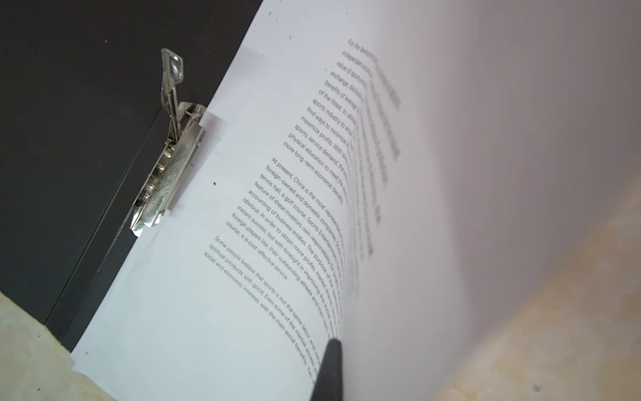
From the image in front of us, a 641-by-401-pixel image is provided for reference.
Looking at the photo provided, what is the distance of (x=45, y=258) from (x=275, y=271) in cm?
18.3

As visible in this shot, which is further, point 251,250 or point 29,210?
point 29,210

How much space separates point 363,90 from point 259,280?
134 millimetres

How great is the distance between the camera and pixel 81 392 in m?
0.21

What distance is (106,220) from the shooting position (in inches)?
8.18

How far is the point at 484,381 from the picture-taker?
0.526 ft

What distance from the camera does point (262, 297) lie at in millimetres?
182

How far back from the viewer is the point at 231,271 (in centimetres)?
18.6

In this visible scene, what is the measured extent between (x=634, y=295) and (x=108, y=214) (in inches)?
13.92

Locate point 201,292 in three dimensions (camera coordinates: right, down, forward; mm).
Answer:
(-81, 60, 190)

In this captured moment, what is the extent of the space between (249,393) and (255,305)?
0.06m

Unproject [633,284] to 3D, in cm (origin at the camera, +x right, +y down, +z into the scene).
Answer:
(18.9, 4.7, 14.4)

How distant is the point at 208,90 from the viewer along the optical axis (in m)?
0.19

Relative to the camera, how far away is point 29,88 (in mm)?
218

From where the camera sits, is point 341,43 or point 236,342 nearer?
point 341,43

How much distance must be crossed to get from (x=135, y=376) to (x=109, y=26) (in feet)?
0.78

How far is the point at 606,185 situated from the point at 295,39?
208 mm

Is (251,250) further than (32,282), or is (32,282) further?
(32,282)

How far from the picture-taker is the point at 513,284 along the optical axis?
156 mm

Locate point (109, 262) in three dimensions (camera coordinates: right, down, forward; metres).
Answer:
(-0.156, 0.043, 0.208)

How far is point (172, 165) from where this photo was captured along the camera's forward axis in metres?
0.17
